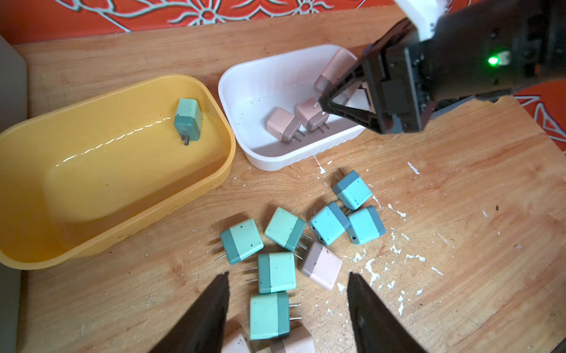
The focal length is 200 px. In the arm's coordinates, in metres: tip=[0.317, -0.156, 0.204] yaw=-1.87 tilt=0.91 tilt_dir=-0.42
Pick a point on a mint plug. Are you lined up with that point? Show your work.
Mint plug: at (269, 315)
Going straight down, the gripper lands at: (267, 273)
Error right in the picture ≈ 0.004 m
Error up in the picture ≈ -0.041 m
Picture right, in the arm's axes = (cos(yaw), sin(yaw)) = (cos(-1.87), sin(-1.87)) = (-0.295, -0.956)
Picture up, in the arm's axes = (-sin(yaw), cos(yaw)) = (0.956, -0.295)
Move = error right × picture right + error up × picture up = 0.004 × (-0.295, -0.956) + (-0.041) × (0.956, -0.295) = (-0.040, 0.008) m
New position = tip + move = (0.317, -0.156) + (-0.040, 0.008) = (0.277, -0.148) m
Length of the move = √((-0.040)² + 0.008²) = 0.041 m
Lined up (within 0.02 m)? 0.041 ≥ 0.02, so no
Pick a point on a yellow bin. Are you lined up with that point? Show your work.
Yellow bin: at (221, 171)
Going straight down, the gripper lands at: (267, 273)
Error right in the picture ≈ -0.061 m
Error up in the picture ≈ 0.105 m
Picture right, in the arm's axes = (cos(yaw), sin(yaw)) = (cos(-1.87), sin(-1.87)) = (-0.295, -0.956)
Picture up, in the arm's axes = (-sin(yaw), cos(yaw)) = (0.956, -0.295)
Move = error right × picture right + error up × picture up = -0.061 × (-0.295, -0.956) + 0.105 × (0.956, -0.295) = (0.118, 0.027) m
New position = tip + move = (0.317, -0.156) + (0.118, 0.027) = (0.435, -0.129) m
Length of the move = √(0.118² + 0.027²) = 0.121 m
Lined up (within 0.02 m)? 0.121 ≥ 0.02, so no
